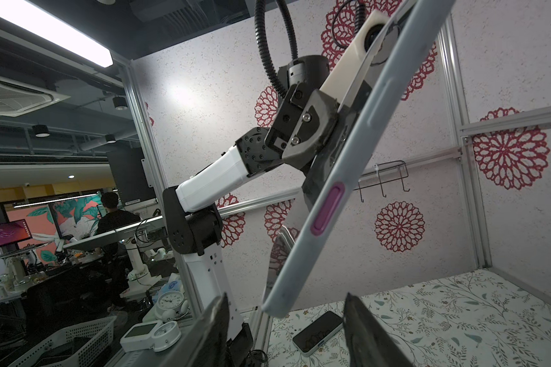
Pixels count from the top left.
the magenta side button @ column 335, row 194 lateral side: right
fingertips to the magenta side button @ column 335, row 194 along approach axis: 0.6 centimeters
